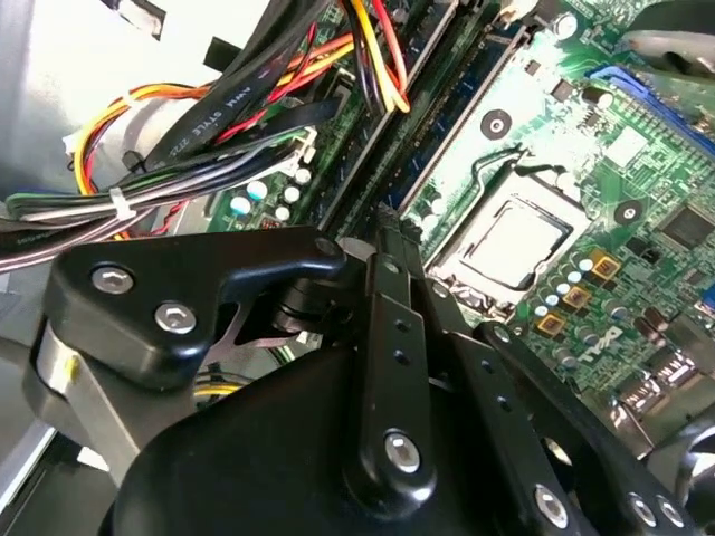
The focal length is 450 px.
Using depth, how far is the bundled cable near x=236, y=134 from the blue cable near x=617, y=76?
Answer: roughly 5.0 inches
